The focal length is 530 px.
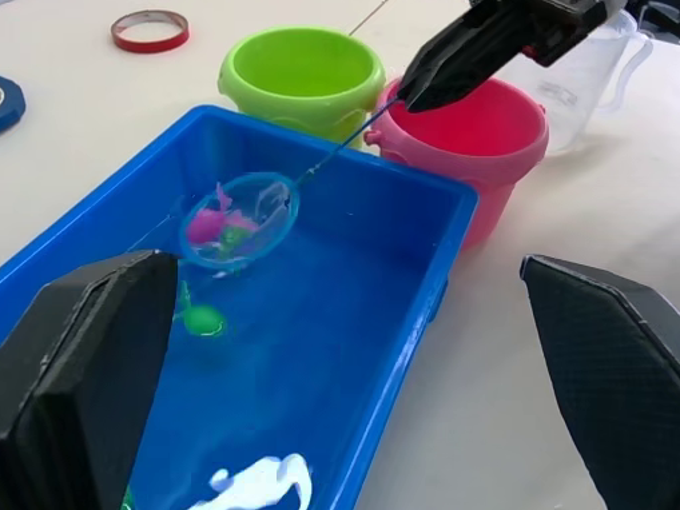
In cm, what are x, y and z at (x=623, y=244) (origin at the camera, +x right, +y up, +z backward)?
(21.8, 0.8, -40.2)

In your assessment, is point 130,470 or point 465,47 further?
point 465,47

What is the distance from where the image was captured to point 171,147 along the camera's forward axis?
0.321 metres

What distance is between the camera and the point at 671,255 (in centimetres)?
39.8

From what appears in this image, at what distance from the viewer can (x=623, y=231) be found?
413 mm

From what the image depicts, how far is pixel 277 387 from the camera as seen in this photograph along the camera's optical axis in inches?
10.92

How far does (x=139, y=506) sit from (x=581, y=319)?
0.219 m

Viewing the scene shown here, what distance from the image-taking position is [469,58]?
0.819 feet

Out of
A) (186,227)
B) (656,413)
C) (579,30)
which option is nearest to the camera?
(656,413)

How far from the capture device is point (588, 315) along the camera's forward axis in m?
0.079

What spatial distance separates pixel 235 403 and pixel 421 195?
157 mm

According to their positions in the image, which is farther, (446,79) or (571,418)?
(446,79)

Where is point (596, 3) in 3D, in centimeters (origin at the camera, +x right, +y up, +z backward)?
(10.4, 10.2, -20.9)

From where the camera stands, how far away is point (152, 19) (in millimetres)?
636

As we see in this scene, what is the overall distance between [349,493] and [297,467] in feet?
0.232

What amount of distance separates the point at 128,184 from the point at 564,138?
0.378 meters

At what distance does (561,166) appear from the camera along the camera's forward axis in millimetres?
468

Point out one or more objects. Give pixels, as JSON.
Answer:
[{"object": "clear cup", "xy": [588, 64]}, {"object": "green bucket", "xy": [301, 75]}]
